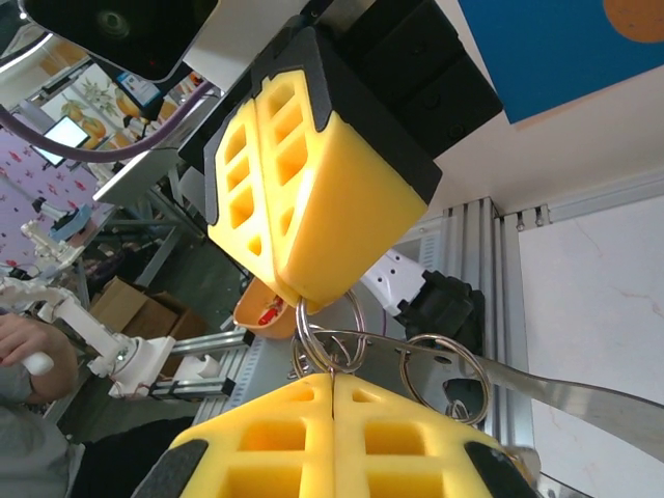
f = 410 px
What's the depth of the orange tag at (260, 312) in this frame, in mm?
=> 899 millimetres
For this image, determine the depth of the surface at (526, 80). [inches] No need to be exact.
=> 23 inches
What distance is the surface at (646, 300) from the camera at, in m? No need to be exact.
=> 0.47 metres
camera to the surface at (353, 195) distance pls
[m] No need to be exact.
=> 0.09 metres
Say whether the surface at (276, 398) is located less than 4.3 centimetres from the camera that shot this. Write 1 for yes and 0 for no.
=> 0
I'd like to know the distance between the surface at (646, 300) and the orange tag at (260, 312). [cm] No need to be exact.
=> 68 centimetres
